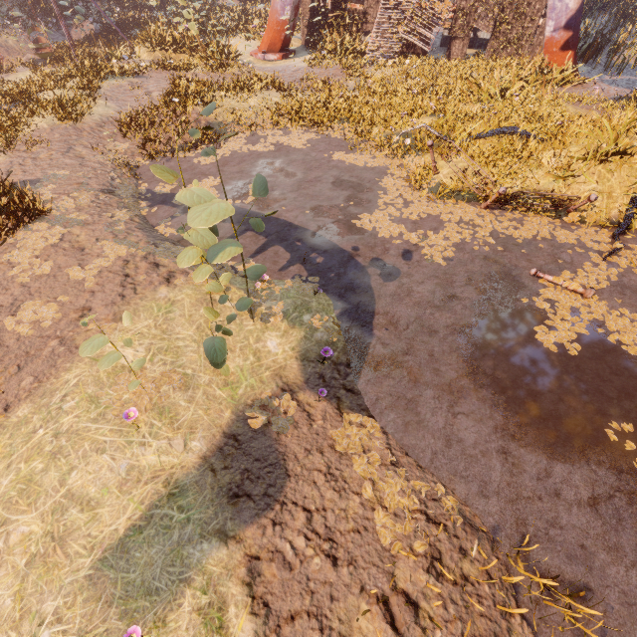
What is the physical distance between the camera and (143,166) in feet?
33.3

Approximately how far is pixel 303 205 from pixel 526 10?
56.8ft

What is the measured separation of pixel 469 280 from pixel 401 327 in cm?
210

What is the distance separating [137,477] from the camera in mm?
3693

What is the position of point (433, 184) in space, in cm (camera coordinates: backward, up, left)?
(-917, 386, -331)

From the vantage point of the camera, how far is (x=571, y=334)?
5.70 metres

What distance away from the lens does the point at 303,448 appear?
14.0 ft

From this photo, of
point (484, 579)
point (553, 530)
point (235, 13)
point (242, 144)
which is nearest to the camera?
point (484, 579)

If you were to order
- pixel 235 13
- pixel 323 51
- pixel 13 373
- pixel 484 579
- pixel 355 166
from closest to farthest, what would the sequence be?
pixel 484 579 → pixel 13 373 → pixel 355 166 → pixel 323 51 → pixel 235 13

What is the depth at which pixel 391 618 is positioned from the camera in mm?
3102

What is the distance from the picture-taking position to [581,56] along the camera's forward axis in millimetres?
17562

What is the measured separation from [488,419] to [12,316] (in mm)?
7758

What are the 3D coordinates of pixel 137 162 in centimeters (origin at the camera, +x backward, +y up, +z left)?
(-1007, 493, 571)

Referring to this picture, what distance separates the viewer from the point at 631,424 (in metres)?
4.62

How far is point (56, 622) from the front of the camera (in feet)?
9.34

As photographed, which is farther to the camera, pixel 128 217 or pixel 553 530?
pixel 128 217

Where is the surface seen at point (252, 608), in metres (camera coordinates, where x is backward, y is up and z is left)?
(-3.07, -2.80, 0.64)

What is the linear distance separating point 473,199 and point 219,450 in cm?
882

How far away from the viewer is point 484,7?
15812mm

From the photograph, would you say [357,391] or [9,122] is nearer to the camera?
[357,391]

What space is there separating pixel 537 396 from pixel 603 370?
138 centimetres

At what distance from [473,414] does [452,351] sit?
44.5 inches

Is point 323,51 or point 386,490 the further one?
point 323,51
